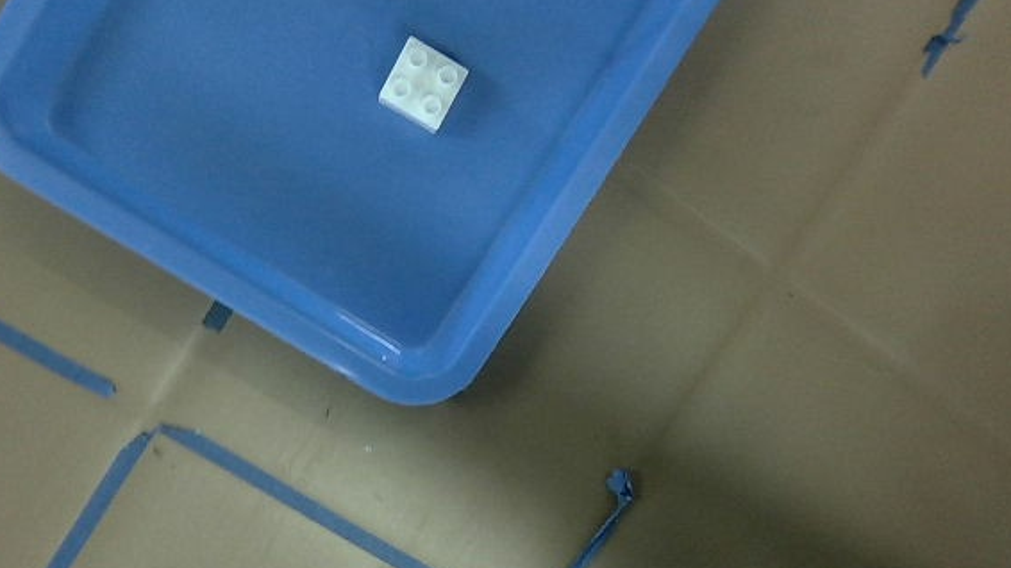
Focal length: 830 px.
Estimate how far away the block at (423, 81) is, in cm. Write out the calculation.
Physical span ≈ 3.4 cm
Edge pixels: (405, 115), (440, 53)
Span in the image = √((440 - 405)² + (115 - 53)²) = 71 px
Distance = focal length · physical span / span in the image = 830 · 3.4 / 71 = 39.7 cm
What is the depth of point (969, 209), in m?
0.446
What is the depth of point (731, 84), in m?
0.425
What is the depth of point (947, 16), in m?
0.429
